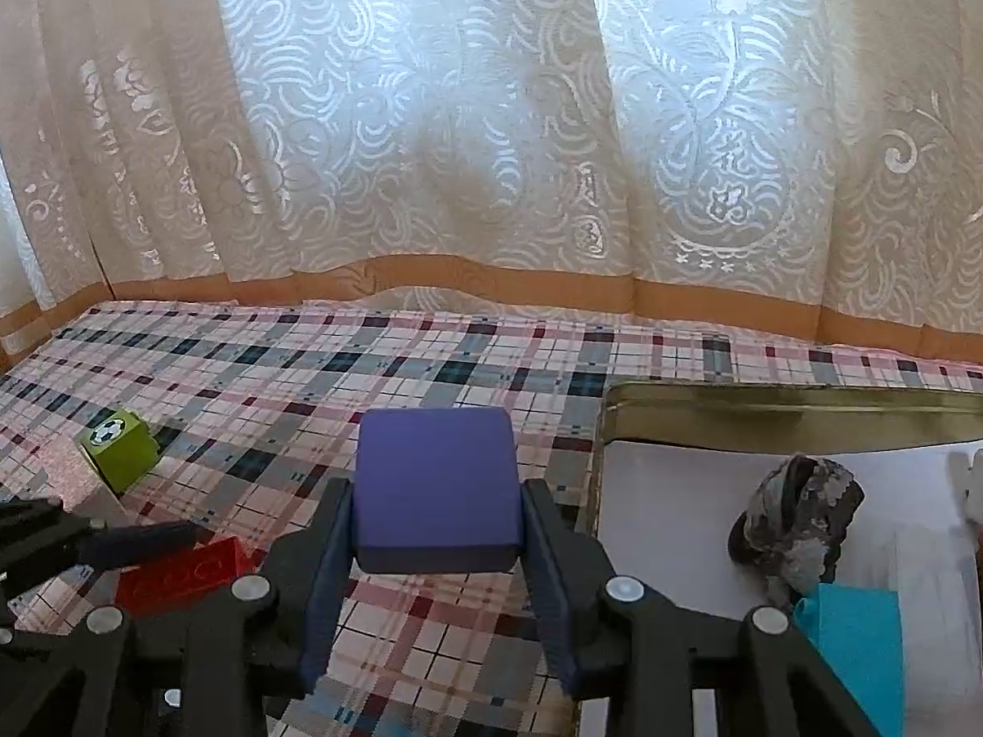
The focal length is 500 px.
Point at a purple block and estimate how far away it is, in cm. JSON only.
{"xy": [438, 502], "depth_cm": 11.0}
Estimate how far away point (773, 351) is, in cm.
29.3
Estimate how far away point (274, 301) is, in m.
0.452
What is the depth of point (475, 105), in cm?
30.4
